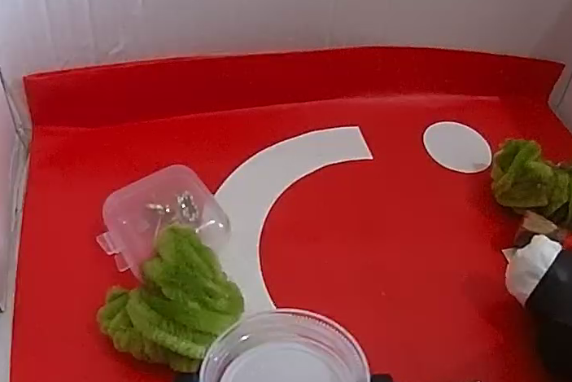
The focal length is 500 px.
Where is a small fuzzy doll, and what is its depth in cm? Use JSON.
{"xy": [185, 301], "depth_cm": 12.2}
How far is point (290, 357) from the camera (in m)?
0.129
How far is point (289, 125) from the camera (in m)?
0.202
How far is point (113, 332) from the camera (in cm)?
12.7
